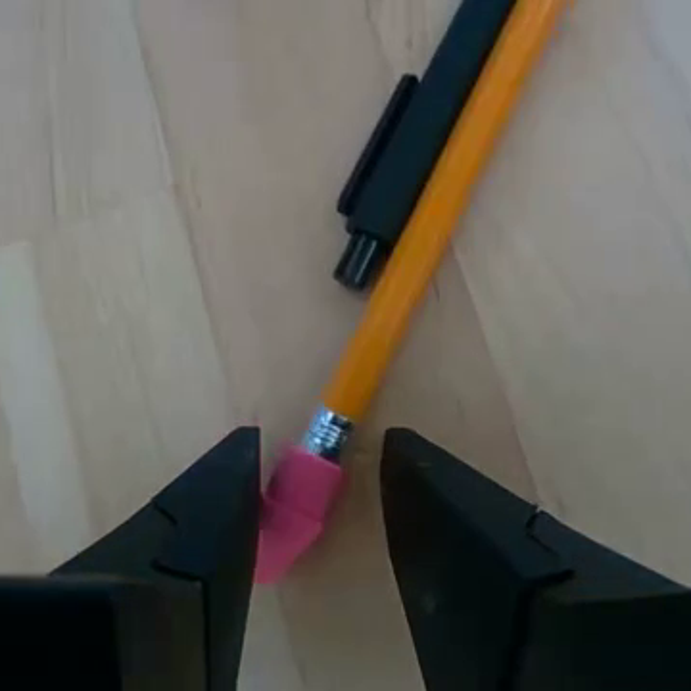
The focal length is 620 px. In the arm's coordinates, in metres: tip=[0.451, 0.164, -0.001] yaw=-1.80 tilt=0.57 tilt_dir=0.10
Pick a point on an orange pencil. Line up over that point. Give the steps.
Orange pencil: pixel (304, 486)
Going straight down, the gripper lands at: (325, 459)
Offset right in the image ≈ -0.003 m
Offset up in the image ≈ -0.004 m
Image right, in the arm's axes = (cos(yaw), sin(yaw)) = (cos(-1.80), sin(-1.80)) = (-0.227, -0.974)
Image up, in the arm's axes = (-sin(yaw), cos(yaw)) = (0.974, -0.227)
Move = offset right × image right + offset up × image up = -0.003 × (-0.227, -0.974) + (-0.004) × (0.974, -0.227) = (-0.003, 0.004) m
Goal = tip + move = (0.451, 0.164) + (-0.003, 0.004) = (0.448, 0.168) m
Distance to move = √((-0.003)² + 0.004²) = 0.005 m
Lined up already (within 0.02 m)? 0.005 < 0.02, so yes
